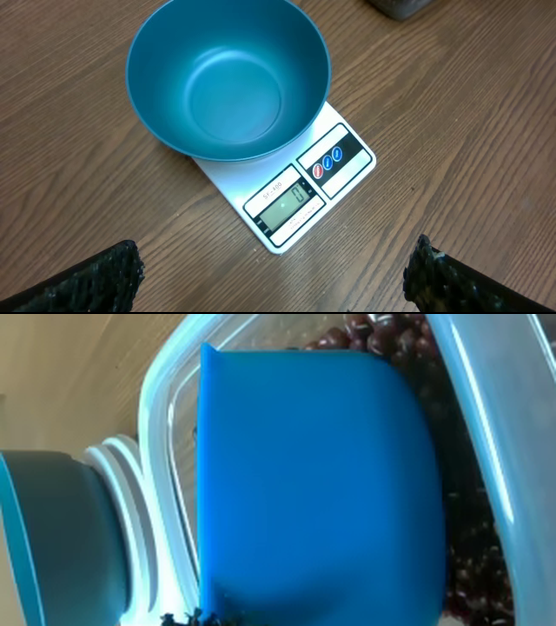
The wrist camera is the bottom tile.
Query: The bright blue scoop at 318,523 and the bowl at 58,556: distance? In millimetres, please. A rough figure will do. Don't use digits.
Result: Two hundred seventy-three millimetres.
Query: What's the distance from my viewpoint to the bright blue scoop at 318,523? In millimetres, please. A rough figure will do. Don't use digits.
Result: One hundred eight millimetres.
Query: For this image, determine the depth of the bowl at 58,556. In millimetres, please. A rough figure will do. Don't use digits.
Result: Three hundred thirty-five millimetres.
